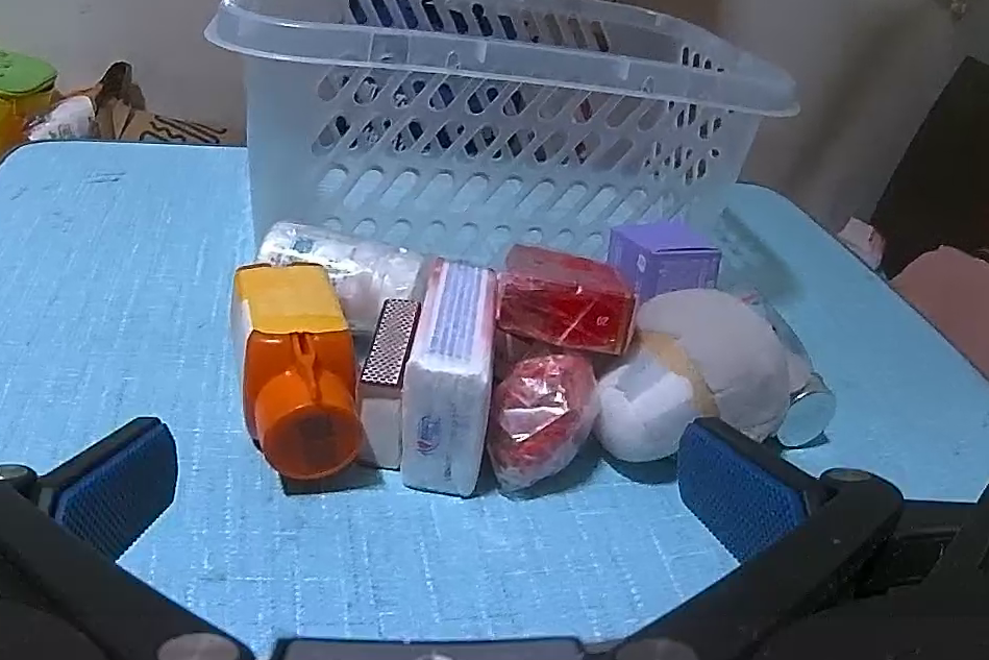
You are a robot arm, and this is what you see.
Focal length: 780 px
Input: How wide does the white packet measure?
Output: 2.7 cm.
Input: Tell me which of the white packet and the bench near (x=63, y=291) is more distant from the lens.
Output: The bench.
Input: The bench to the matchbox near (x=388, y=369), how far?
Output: 17.5 cm.
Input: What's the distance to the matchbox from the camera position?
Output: 25.7 cm.
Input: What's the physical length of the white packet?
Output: 8.4 cm.
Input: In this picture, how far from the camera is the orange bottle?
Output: 24.2 cm.
